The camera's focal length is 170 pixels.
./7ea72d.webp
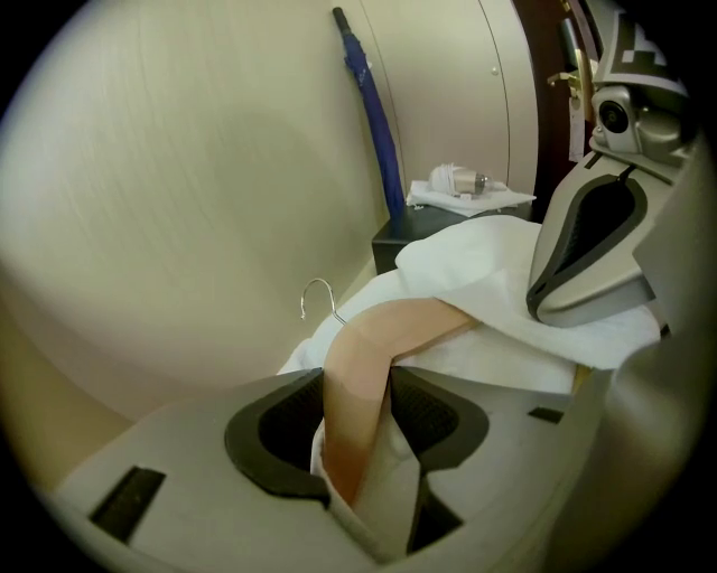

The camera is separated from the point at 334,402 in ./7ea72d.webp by 8.6cm.
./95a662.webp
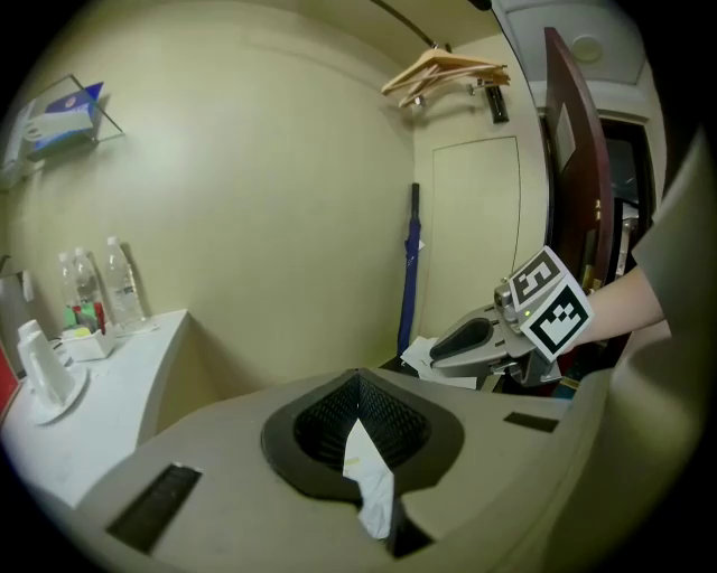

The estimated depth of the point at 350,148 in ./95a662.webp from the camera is 50.5cm.
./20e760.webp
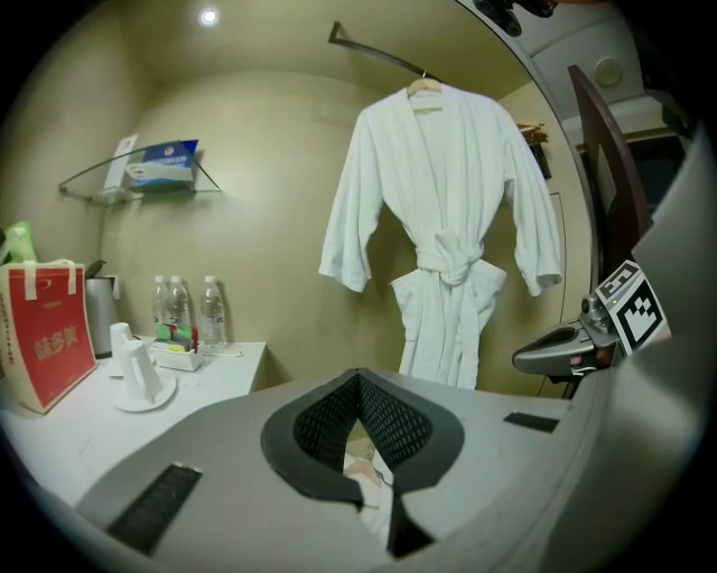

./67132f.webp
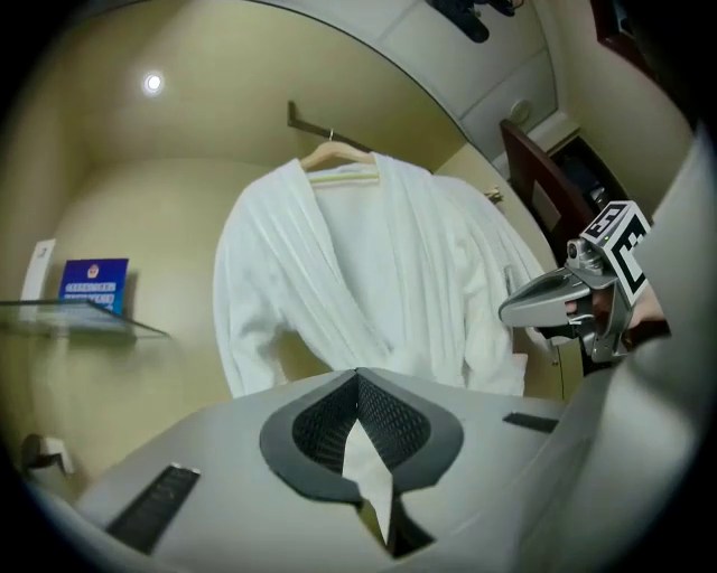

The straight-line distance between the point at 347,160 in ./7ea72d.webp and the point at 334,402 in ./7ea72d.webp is 49.5cm.
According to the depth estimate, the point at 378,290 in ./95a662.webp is 73.2cm from the camera.
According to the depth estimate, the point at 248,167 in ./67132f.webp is 53.5cm from the camera.
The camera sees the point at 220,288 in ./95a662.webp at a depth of 38.4cm.
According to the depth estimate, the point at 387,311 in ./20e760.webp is 64.4cm from the camera.
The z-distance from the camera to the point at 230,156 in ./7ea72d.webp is 18.0cm.
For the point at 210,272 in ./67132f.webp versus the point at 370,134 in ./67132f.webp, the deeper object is the point at 370,134 in ./67132f.webp.
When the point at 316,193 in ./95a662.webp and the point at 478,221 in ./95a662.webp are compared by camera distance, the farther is the point at 478,221 in ./95a662.webp.
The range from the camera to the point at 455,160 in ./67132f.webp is 70.4cm.
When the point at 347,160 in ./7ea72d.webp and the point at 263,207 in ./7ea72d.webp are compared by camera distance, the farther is the point at 347,160 in ./7ea72d.webp.
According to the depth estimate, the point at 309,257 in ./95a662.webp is 52.5cm from the camera.
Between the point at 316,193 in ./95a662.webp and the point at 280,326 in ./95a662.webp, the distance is 44.1cm.
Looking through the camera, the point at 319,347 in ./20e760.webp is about 56.6cm away.
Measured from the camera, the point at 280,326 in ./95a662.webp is 51.4cm away.
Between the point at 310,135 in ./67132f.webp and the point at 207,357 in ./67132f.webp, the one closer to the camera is the point at 207,357 in ./67132f.webp.
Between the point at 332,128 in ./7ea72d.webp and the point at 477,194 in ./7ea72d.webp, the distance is 39.8cm.
